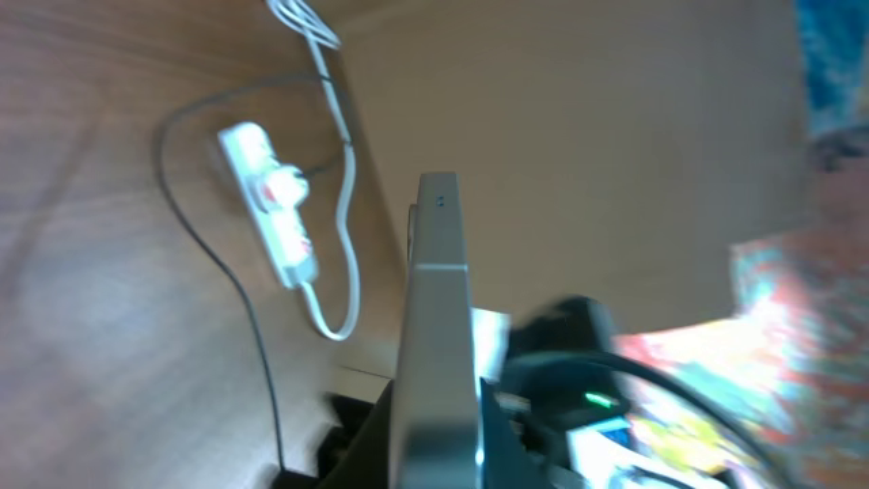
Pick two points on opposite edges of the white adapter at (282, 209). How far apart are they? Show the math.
Actual size ≈ 20.7 cm
Edges: (247, 123), (312, 280)
Apparent size = sqrt((312 - 247)^2 + (280 - 123)^2) = 170 px
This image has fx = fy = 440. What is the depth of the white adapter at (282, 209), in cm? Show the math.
Distance from the camera = focal length * actual size / apparent size = 440 * 20.7 / 170 = 53.6 cm
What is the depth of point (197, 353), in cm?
40.8
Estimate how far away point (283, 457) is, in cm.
48.8
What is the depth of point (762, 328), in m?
2.07
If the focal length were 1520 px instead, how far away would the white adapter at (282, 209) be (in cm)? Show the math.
Distance from the camera = focal length * actual size / apparent size = 1520 * 20.7 / 170 = 185.1 cm
